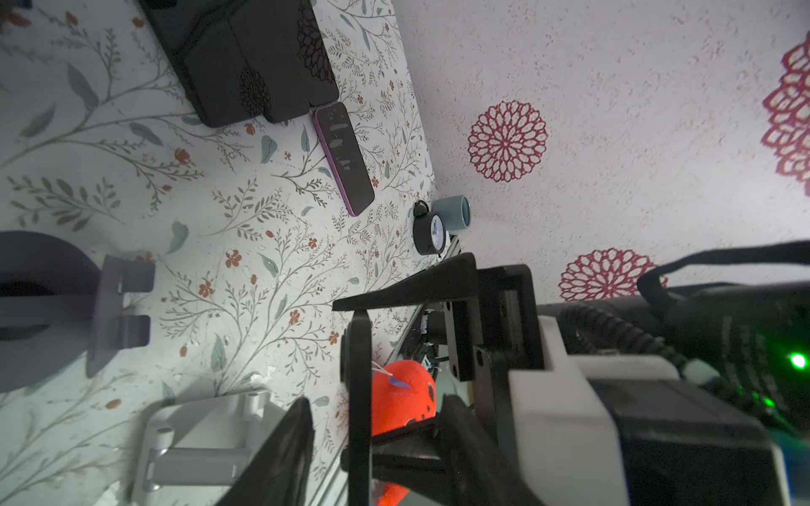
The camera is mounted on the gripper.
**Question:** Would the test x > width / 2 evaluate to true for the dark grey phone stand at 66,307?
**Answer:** no

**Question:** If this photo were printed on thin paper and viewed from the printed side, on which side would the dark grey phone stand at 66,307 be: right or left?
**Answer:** left

